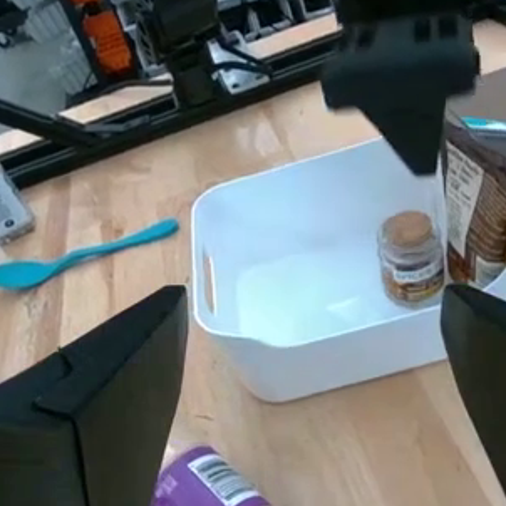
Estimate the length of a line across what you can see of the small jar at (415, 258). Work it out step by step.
Real span ≈ 3.8 cm
Edges: (380, 263), (442, 255)
Span in the image = sqrt((442 - 380)^2 + (263 - 255)^2) = 63 px
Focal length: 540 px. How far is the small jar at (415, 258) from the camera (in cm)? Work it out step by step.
Distance = focal length * real span / span in the image = 540 * 3.8 / 63 = 32.6 cm
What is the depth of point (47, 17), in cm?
252.0
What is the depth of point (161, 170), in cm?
58.7
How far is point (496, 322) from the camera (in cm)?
8.5
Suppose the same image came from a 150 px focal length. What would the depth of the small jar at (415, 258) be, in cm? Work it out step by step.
Distance = focal length * real span / span in the image = 150 * 3.8 / 63 = 9.0 cm
